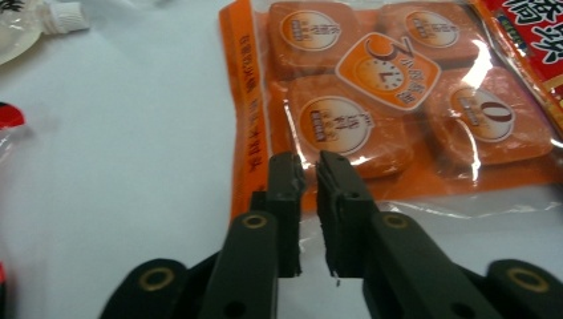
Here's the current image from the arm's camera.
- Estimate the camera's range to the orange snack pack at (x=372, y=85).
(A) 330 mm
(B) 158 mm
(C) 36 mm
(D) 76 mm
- (B) 158 mm
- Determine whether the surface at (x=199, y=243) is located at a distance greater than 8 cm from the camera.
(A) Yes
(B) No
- (A) Yes
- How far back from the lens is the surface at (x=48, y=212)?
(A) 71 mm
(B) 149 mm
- (B) 149 mm
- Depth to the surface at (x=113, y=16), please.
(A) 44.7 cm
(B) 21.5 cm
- (B) 21.5 cm
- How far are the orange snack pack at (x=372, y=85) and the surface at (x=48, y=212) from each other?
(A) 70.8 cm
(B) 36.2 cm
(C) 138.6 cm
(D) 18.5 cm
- (D) 18.5 cm
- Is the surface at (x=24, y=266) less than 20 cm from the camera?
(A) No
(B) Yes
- (B) Yes
